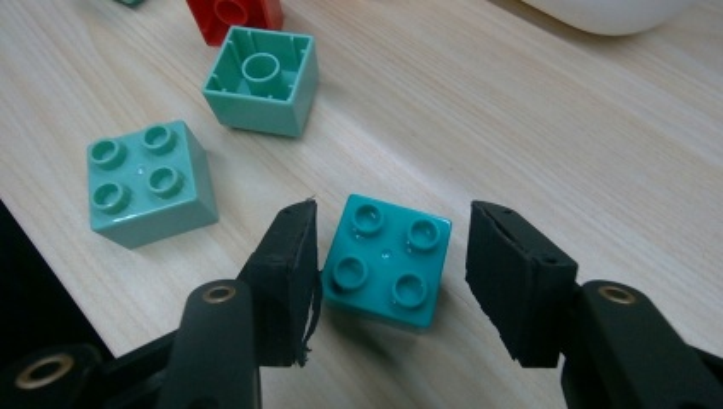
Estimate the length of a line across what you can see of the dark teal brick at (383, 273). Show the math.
Physical span ≈ 3.3 cm
Opposite edges: (372, 315), (402, 207)
Span in pixels = sqrt((402 - 372)^2 + (315 - 207)^2) = 112 px
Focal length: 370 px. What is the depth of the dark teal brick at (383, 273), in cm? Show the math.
Distance = focal length * physical span / span in pixels = 370 * 3.3 / 112 = 10.9 cm
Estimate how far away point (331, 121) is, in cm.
14.5
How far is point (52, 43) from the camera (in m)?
0.163
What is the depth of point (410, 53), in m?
0.160
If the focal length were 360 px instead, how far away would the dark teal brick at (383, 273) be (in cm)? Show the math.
Distance = focal length * physical span / span in pixels = 360 * 3.3 / 112 = 10.6 cm
